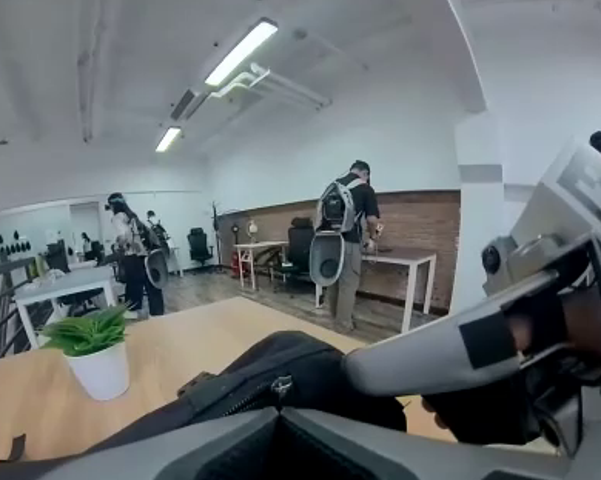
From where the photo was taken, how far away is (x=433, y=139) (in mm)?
2427

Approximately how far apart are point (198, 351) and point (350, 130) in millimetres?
3300

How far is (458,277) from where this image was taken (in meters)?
2.203

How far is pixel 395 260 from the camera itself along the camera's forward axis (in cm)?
214.0

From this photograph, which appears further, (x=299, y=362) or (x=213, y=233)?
(x=213, y=233)

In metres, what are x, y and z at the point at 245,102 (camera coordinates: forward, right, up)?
(3.824, -0.872, 2.408)

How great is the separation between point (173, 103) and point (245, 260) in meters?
3.169

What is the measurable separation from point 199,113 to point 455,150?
3742 millimetres

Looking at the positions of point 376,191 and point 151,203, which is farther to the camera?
point 151,203

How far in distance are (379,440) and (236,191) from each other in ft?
16.624

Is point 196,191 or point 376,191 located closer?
point 376,191

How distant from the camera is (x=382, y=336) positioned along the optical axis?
2.042m

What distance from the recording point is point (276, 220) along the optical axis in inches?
164.96

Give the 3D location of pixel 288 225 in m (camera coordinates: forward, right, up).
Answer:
(3.999, -0.193, 0.253)

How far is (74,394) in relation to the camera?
9.21 inches

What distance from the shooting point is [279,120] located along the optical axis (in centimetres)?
388.2

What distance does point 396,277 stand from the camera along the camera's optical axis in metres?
2.874

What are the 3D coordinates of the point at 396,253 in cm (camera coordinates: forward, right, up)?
(246.8, 104.0, -11.5)

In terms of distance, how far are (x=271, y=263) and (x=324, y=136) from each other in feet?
6.901

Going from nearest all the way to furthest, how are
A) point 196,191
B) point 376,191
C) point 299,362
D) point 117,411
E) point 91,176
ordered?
point 299,362
point 117,411
point 376,191
point 91,176
point 196,191

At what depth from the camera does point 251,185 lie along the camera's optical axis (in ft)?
14.659

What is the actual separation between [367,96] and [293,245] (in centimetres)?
231.4

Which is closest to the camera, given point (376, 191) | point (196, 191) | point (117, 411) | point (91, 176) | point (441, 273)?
point (117, 411)
